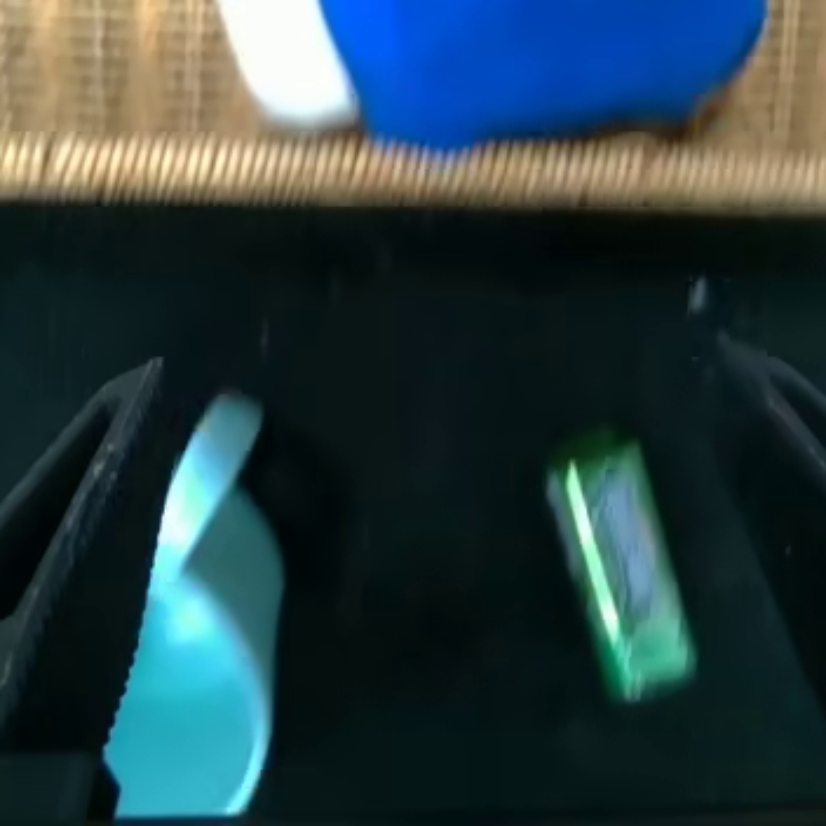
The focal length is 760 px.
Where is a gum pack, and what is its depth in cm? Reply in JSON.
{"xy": [623, 566], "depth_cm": 24.2}
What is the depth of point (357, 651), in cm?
26.2
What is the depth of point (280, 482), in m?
0.25
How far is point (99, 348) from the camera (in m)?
0.24
